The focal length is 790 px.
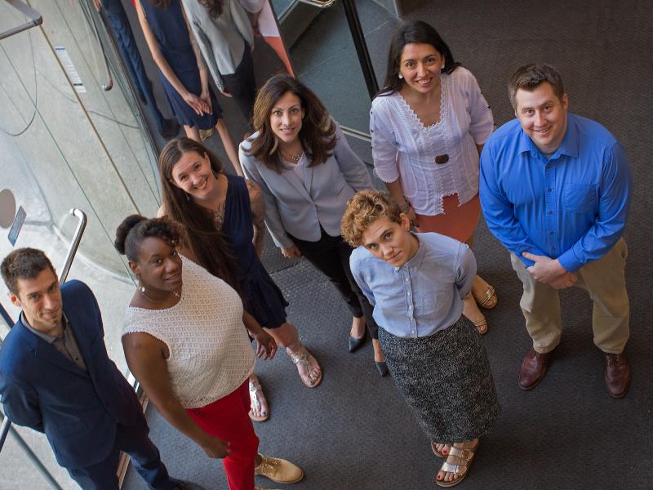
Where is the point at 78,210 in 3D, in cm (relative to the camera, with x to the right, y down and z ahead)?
(-101, -14, 319)

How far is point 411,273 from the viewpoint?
101 inches

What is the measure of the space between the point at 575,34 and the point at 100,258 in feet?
10.7

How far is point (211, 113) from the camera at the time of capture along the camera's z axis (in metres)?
3.83

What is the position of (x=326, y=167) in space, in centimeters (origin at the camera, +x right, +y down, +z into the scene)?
(0, -29, 294)

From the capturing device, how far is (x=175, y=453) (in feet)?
11.5

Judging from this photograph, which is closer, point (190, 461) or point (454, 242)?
point (454, 242)

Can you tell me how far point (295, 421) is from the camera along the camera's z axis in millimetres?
3491

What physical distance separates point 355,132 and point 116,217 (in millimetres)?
1431

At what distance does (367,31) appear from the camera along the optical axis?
535 centimetres

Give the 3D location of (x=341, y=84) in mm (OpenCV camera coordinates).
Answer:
(80, -859, 4255)

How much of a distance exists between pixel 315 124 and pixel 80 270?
4.96ft

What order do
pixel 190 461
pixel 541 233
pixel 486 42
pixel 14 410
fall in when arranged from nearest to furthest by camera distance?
pixel 14 410 < pixel 541 233 < pixel 190 461 < pixel 486 42

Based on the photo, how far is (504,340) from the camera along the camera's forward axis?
3.55 metres

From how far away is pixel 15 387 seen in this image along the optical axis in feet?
7.47

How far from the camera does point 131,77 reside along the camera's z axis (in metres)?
3.68

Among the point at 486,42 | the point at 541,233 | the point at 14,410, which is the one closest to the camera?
the point at 14,410

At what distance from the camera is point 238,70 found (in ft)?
12.0

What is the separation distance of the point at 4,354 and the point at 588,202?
6.13ft

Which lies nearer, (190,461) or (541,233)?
(541,233)

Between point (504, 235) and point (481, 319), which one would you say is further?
point (481, 319)

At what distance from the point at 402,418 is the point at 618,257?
1.12 m

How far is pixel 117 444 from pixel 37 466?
45cm
